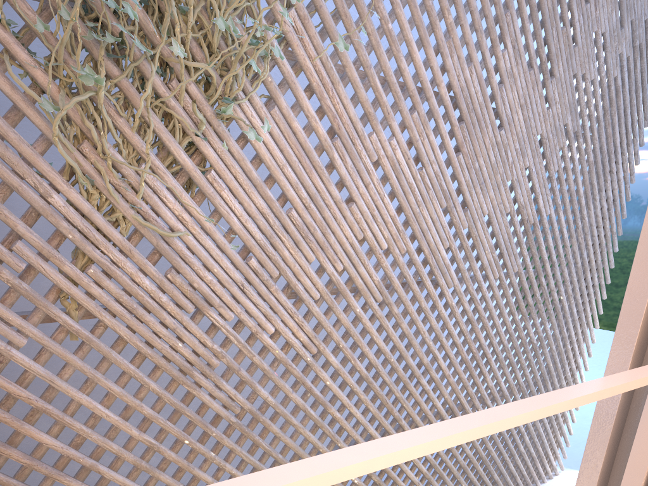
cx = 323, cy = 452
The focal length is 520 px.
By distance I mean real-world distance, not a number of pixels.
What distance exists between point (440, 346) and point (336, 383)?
4.24 feet

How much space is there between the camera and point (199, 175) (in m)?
1.58

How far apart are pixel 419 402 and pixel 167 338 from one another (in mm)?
1480

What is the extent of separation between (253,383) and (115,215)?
28.4 inches

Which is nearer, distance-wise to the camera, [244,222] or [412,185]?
[244,222]

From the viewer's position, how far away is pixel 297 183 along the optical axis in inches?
71.6

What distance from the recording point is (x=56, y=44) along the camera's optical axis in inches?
49.1

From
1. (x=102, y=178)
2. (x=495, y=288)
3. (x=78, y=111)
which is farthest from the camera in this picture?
(x=495, y=288)

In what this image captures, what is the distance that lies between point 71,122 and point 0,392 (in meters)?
1.79

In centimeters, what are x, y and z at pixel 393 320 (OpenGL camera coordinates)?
(55, 105, -413)

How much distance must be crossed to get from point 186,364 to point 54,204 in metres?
0.59

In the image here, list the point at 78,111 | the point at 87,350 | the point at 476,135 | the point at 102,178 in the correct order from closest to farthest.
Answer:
the point at 78,111, the point at 102,178, the point at 87,350, the point at 476,135

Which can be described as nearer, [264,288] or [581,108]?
[264,288]

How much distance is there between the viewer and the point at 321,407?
13.2 feet

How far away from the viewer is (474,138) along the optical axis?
7.76 ft

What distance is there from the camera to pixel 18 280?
136cm

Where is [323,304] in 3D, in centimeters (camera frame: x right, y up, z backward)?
(0, 105, -369)

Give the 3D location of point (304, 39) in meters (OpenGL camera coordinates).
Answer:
(-0.06, 1.32, -1.67)

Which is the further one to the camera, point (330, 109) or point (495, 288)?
point (495, 288)

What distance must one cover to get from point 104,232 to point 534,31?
2.31 m

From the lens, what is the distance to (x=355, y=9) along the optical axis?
308 centimetres

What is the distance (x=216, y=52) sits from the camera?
1.50 m

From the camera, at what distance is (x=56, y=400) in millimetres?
2876
